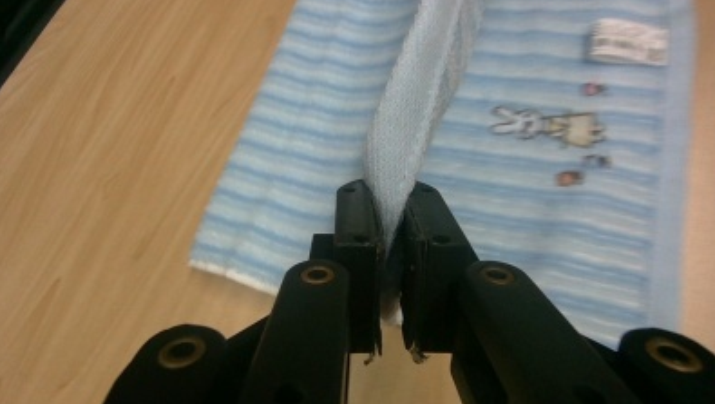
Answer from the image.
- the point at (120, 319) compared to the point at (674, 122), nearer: the point at (674, 122)
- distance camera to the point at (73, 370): 251 mm
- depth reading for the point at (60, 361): 255 mm
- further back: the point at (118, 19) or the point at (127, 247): the point at (118, 19)
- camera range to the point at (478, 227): 226 mm
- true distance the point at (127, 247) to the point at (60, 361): 84 mm
